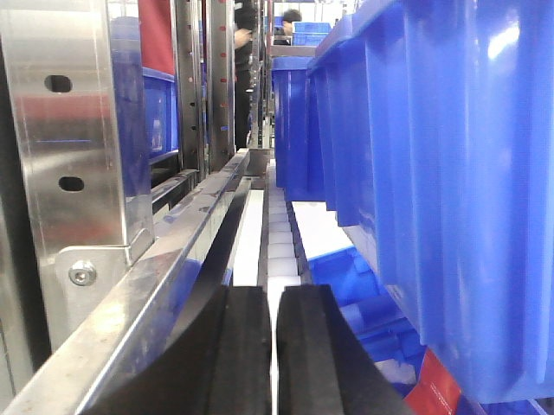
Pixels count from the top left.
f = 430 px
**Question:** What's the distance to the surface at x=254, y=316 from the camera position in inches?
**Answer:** about 3.5 in

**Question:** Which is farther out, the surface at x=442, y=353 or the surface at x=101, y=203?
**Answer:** the surface at x=101, y=203

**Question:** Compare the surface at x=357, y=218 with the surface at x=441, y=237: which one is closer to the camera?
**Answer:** the surface at x=441, y=237

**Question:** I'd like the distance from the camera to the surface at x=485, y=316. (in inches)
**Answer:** about 6.6 in

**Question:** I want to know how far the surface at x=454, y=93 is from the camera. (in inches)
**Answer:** about 6.4 in

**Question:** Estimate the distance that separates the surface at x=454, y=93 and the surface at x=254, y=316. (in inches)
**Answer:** about 4.8 in

